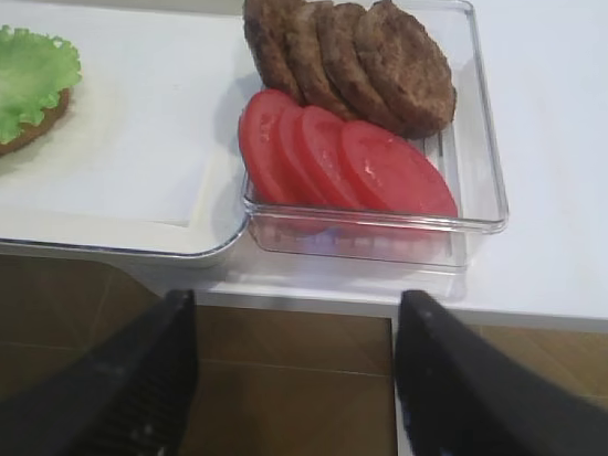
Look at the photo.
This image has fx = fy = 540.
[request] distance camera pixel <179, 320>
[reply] 105 mm
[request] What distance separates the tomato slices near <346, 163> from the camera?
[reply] 279 mm
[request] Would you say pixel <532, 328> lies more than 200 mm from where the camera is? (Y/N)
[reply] Y
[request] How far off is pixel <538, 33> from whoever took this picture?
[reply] 428 mm
